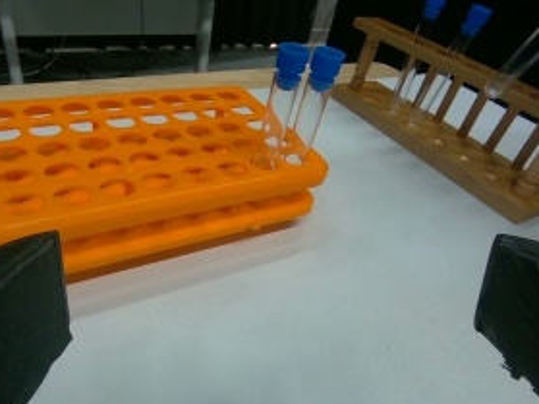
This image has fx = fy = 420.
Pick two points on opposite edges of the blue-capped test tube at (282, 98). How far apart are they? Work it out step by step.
Real span ≈ 7.1 cm
Edge pixels: (266, 169), (295, 43)
Span in the image = √((295 − 266)² + (169 − 43)²) = 129 px
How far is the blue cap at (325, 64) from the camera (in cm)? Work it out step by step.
Real span ≈ 2.2 cm
Edge pixels: (315, 89), (332, 48)
Span in the image = √((332 − 315)² + (89 − 48)²) = 44 px
Depth = focal length × real span / span in the image = 420 × 2.2 / 44 = 21.0 cm
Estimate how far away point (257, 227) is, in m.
0.261
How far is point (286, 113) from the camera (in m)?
0.232
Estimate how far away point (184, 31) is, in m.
1.761
